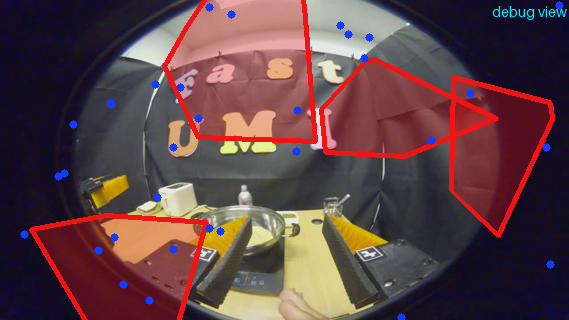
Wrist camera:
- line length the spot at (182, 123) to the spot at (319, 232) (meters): 1.12
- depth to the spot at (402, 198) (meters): 0.59
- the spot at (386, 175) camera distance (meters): 0.75
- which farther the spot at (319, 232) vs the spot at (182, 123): spot at (182, 123)
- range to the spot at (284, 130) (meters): 0.85
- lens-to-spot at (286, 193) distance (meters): 0.85
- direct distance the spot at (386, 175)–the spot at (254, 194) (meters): 0.87
